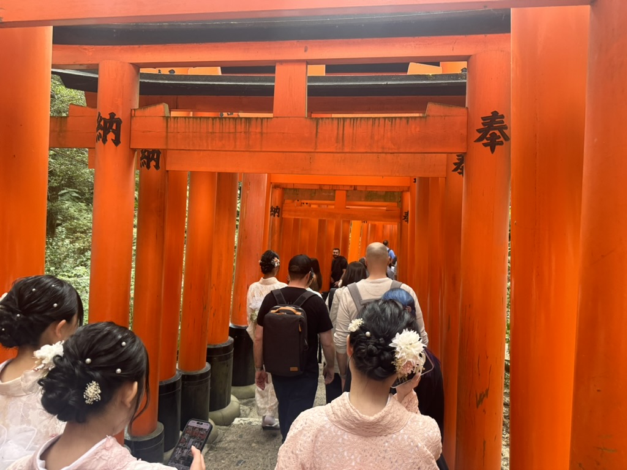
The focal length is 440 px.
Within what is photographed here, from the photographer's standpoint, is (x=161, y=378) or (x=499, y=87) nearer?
(x=499, y=87)

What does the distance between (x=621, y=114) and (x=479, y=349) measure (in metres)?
2.10

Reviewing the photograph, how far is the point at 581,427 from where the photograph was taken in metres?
1.68

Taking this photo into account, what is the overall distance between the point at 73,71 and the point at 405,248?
300 inches

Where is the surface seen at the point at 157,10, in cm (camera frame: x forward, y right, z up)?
(242, -85, 123)

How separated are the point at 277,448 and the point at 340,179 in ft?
18.4

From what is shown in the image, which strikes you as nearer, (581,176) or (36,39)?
(581,176)

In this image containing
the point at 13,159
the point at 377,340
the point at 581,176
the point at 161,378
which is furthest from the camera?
the point at 161,378

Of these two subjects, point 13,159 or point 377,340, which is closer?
point 377,340

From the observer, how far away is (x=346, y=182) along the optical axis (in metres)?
9.48

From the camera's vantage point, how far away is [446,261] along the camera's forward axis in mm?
4734

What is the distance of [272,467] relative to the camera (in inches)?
186

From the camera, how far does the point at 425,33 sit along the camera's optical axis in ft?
12.1

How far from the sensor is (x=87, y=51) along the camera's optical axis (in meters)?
4.12

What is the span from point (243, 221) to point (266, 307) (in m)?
4.32

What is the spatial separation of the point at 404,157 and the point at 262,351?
87.7 inches

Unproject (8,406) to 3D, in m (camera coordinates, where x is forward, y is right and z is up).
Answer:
(1.74, -1.20, -0.68)

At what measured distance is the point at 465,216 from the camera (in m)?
3.43

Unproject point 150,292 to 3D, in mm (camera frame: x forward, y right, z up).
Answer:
(4414, -1630, -572)

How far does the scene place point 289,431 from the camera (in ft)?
5.22

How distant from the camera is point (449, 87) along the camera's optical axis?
4652 millimetres

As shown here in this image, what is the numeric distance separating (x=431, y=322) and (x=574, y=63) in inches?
155

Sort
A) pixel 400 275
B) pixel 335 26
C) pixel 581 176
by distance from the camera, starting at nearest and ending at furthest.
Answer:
pixel 581 176 → pixel 335 26 → pixel 400 275
